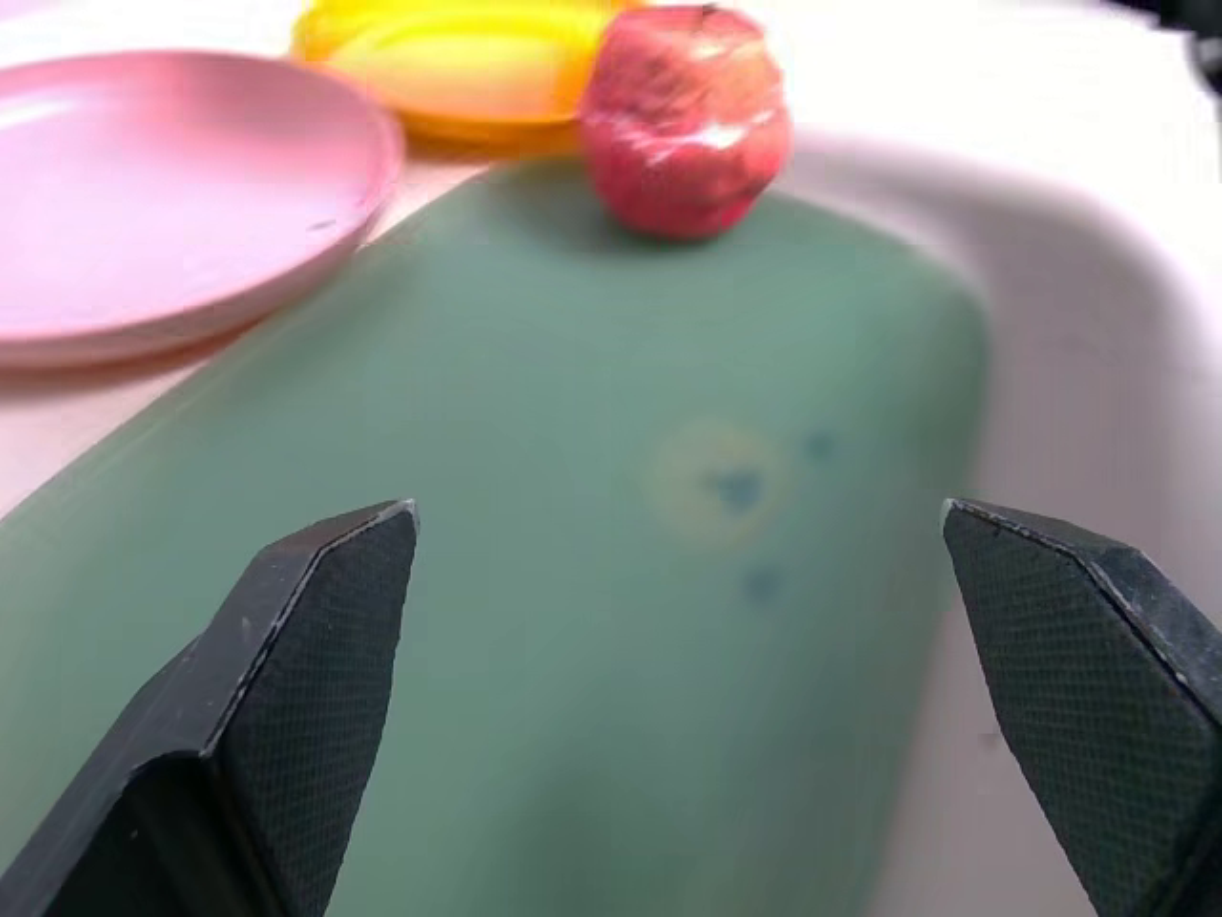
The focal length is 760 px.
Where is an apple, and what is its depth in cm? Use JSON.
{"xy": [684, 115], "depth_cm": 23.4}
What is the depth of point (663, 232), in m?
0.271
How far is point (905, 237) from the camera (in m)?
0.295
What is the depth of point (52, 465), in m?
0.196
